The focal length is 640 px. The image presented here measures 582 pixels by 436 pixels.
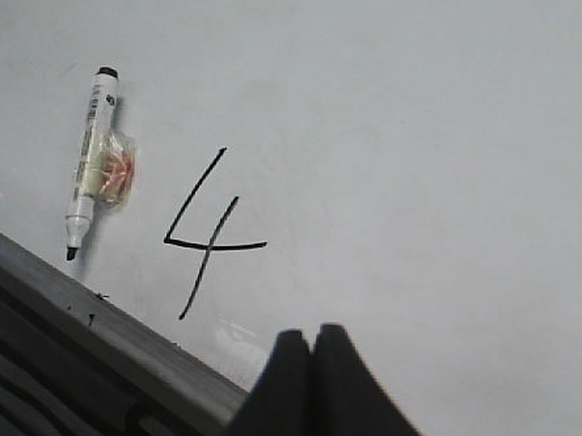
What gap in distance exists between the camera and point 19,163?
478 mm

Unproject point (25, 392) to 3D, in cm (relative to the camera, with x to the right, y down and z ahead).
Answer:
(-22.4, 14.7, 56.1)

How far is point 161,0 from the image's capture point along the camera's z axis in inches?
18.26

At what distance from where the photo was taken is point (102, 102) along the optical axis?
41.7cm

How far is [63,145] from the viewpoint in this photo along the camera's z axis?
1.512ft

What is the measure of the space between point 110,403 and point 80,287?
83 mm

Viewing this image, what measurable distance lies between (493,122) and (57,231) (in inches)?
11.27

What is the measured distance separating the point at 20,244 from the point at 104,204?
75 millimetres

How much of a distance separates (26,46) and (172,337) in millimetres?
307

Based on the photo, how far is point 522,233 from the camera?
0.922 feet

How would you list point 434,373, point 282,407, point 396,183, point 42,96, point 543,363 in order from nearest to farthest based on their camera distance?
point 282,407 → point 543,363 → point 434,373 → point 396,183 → point 42,96

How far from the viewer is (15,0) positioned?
0.561m

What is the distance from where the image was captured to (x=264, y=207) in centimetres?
35.7

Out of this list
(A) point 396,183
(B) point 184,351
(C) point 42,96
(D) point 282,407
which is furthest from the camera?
(C) point 42,96

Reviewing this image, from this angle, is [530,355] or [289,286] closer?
[530,355]

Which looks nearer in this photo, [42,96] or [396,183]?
[396,183]

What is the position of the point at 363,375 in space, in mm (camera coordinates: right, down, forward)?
(11, 23, 94)

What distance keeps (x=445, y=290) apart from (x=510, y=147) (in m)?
0.074

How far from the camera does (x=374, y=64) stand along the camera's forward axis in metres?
0.353

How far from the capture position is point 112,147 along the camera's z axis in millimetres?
412

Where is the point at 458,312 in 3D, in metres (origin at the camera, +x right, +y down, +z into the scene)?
(0.074, 0.042, 0.285)

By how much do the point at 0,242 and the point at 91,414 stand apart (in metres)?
0.137

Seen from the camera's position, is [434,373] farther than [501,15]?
No
